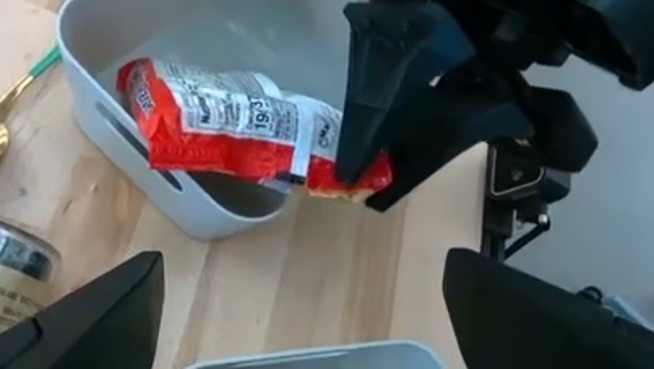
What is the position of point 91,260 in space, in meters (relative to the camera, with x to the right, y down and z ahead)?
(-0.126, 0.041, 0.267)

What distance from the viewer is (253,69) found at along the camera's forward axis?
1.147 ft

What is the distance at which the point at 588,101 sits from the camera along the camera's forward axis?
186.7cm

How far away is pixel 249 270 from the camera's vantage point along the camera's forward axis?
0.31m

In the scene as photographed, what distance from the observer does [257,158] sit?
8.67 inches

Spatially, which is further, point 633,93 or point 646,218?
point 633,93

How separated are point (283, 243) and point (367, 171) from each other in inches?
4.20

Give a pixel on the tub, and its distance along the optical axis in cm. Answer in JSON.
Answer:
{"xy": [221, 15], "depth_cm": 35.1}

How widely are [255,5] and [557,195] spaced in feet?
0.79

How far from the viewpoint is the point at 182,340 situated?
27.7 centimetres

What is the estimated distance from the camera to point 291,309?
31.0cm

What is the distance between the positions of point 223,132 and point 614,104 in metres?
2.01

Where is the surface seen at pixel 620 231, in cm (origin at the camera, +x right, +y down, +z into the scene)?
(88.6, 14.3, 172.9)

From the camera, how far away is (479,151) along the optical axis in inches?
16.39

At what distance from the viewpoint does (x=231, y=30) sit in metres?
0.35

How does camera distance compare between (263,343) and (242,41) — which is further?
(242,41)

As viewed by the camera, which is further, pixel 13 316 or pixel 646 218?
pixel 646 218

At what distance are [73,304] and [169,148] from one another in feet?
0.41

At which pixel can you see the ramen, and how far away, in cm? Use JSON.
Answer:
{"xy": [239, 134], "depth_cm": 21.4}
